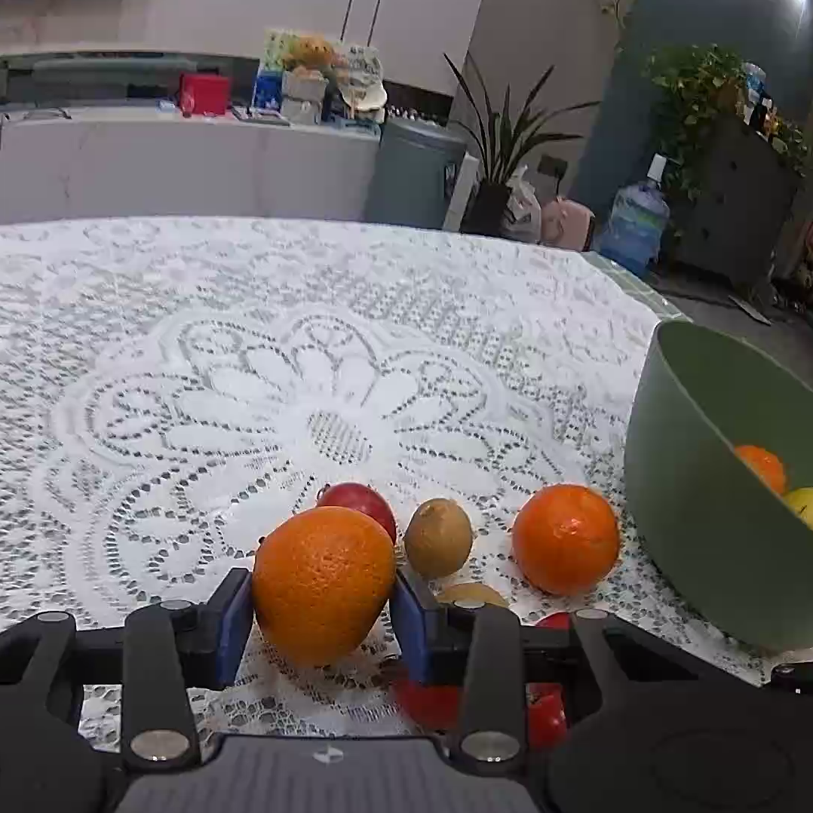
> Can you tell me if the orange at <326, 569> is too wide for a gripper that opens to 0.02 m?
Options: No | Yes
Yes
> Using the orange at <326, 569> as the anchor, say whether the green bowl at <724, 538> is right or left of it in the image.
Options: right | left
right
